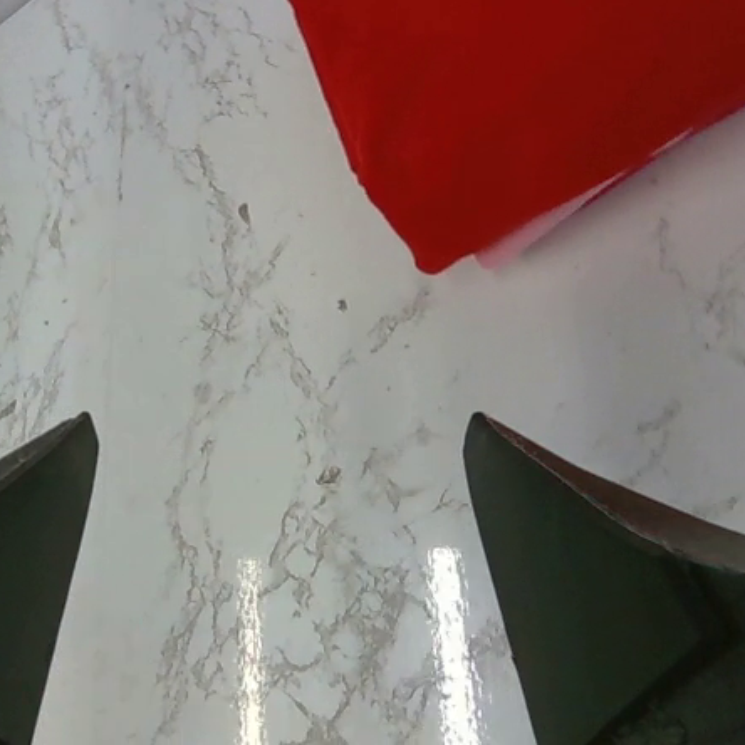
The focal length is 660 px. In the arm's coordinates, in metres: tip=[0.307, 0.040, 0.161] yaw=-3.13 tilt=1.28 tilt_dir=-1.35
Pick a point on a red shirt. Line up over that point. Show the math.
Red shirt: at (542, 74)
Spot straight below the gripper: (493, 496)
Error right in the image: about 0.057 m
Error up in the image: about 0.125 m
Image right, in the arm's axes = (cos(yaw), sin(yaw)) = (cos(-3.13), sin(-3.13)) = (-1.000, -0.012)
Image up, in the arm's axes = (-sin(yaw), cos(yaw)) = (0.012, -1.000)
Move = error right * image right + error up * image up = 0.057 * (-1.000, -0.012) + 0.125 * (0.012, -1.000) = (-0.056, -0.126) m
Target = tip + move = (0.307, 0.040) + (-0.056, -0.126) = (0.251, -0.086) m
Length of the move = sqrt((-0.056)^2 + (-0.126)^2) = 0.138 m
Lined up already (within 0.02 m)? 0.138 >= 0.02, so no
